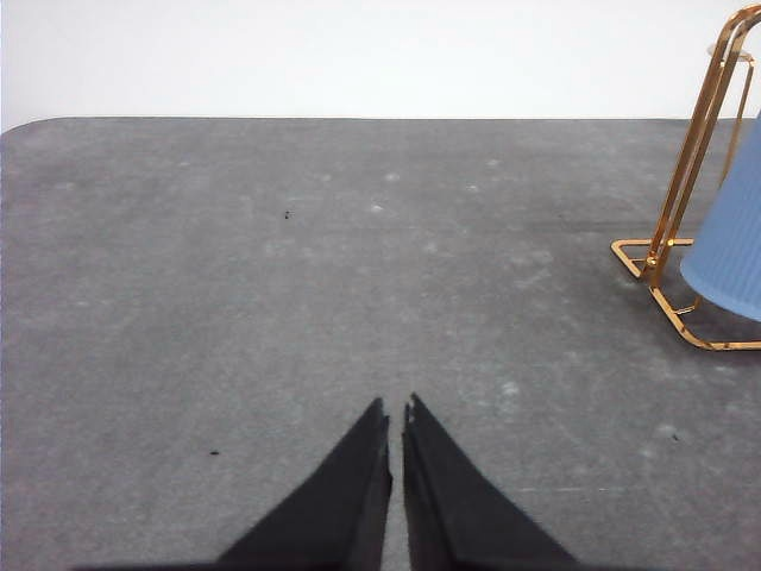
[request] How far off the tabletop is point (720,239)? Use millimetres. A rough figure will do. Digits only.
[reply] 71
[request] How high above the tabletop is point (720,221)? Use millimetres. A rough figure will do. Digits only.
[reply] 79
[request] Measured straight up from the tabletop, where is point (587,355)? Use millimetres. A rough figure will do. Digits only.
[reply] 0
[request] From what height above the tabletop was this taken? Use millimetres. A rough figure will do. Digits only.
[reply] 206
